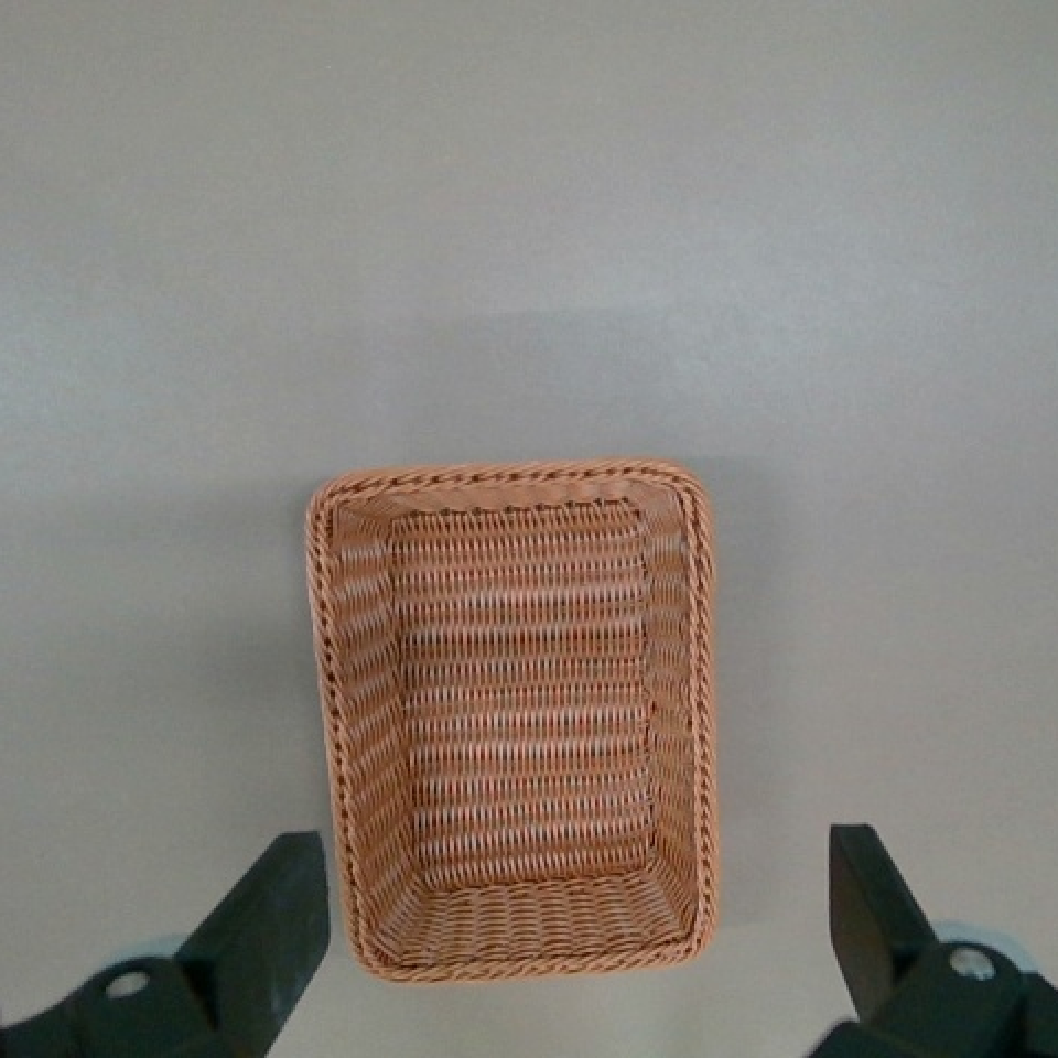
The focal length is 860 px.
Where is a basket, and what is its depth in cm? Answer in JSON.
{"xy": [514, 616], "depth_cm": 57.6}
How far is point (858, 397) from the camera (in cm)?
56.5
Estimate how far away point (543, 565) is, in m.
0.572
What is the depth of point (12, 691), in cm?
56.7
